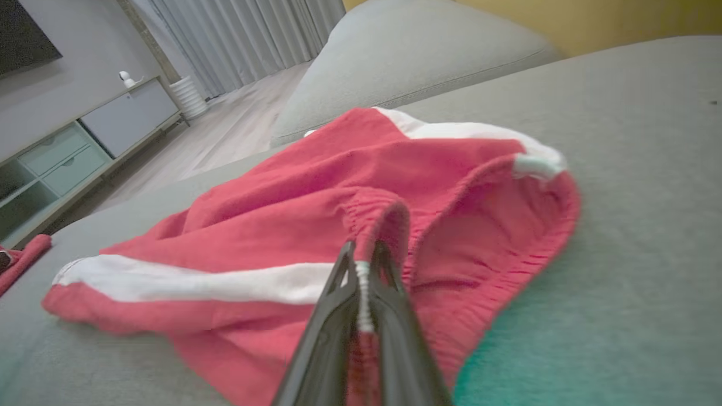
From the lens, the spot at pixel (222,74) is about 358.6 cm away.
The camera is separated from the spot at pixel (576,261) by 12.4 cm.
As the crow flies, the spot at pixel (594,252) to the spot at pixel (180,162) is 226.3 cm.
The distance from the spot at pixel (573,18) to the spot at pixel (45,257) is 85.4 cm.
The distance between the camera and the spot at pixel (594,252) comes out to 12.4 cm.
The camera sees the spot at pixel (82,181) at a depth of 179.6 cm.
